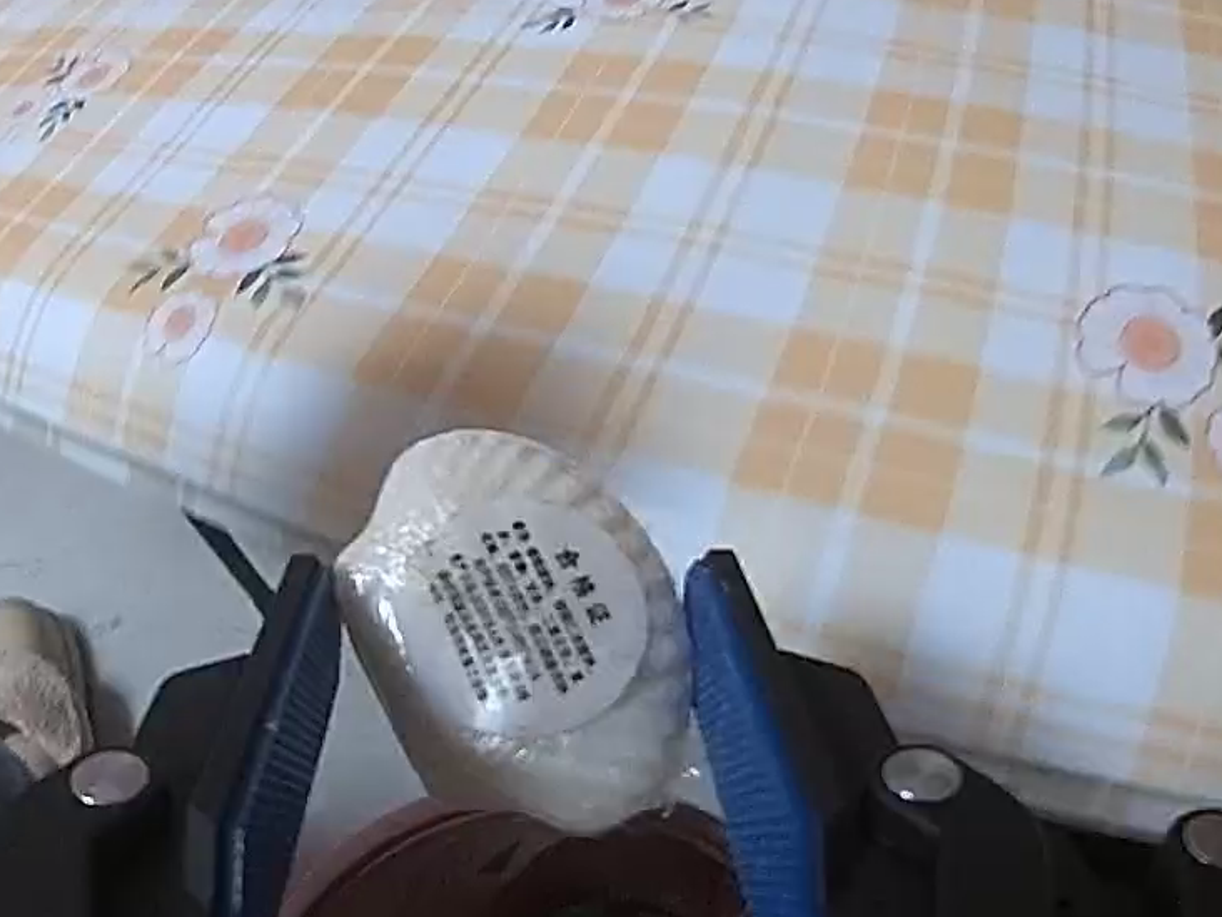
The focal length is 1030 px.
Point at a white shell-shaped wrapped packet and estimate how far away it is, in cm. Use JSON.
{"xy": [531, 648], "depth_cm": 11.3}
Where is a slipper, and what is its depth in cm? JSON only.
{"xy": [30, 682], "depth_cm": 70.2}
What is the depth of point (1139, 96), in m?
0.280
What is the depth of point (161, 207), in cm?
34.7
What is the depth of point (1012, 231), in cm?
25.6
